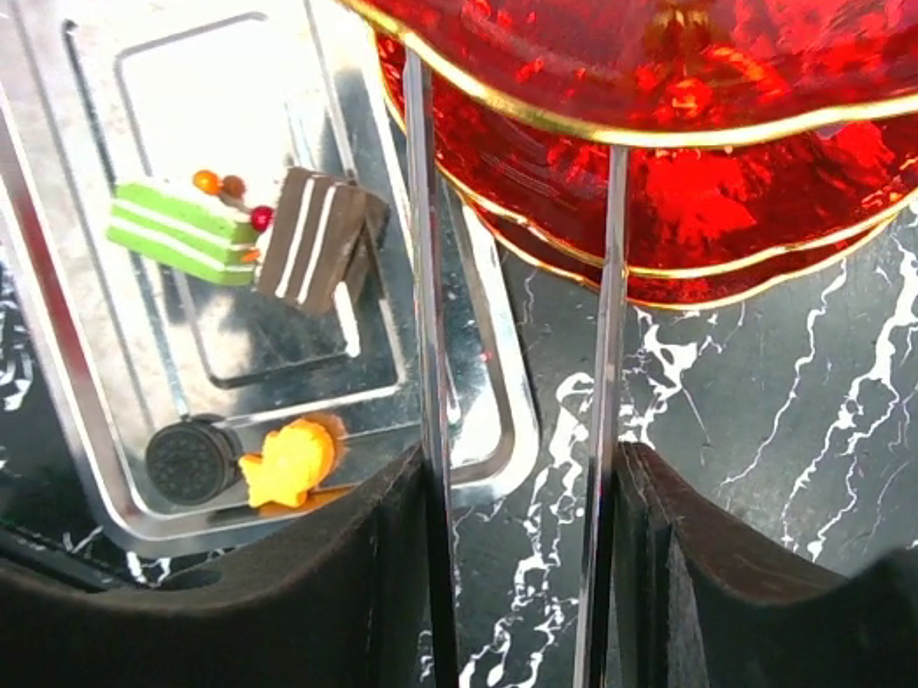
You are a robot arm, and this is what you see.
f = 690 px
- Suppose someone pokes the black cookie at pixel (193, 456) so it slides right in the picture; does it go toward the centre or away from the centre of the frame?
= toward the centre
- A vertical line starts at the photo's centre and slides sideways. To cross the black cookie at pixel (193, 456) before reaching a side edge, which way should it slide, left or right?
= left
